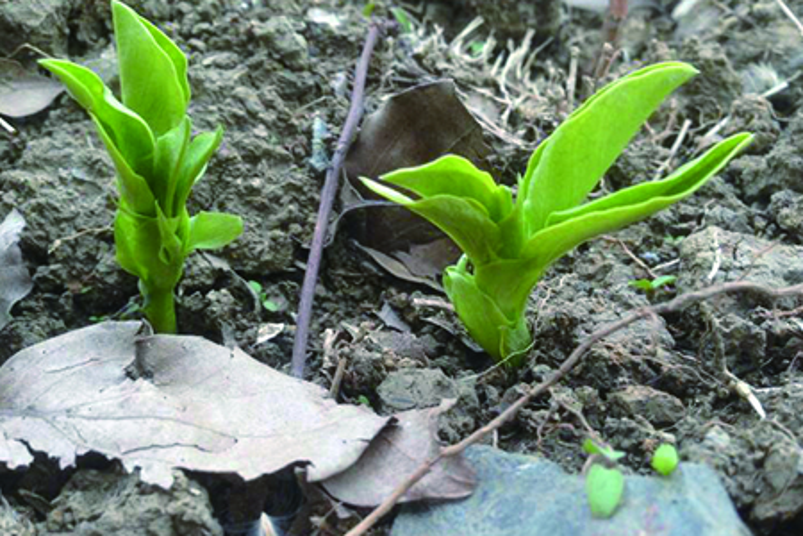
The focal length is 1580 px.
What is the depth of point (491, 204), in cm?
28.6
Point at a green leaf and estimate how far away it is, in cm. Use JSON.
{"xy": [627, 204], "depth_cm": 27.9}
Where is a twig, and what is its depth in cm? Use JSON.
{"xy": [329, 199], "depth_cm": 34.7}
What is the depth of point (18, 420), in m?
0.289
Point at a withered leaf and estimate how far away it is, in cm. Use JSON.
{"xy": [407, 147], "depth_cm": 35.2}
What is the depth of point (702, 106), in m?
0.404
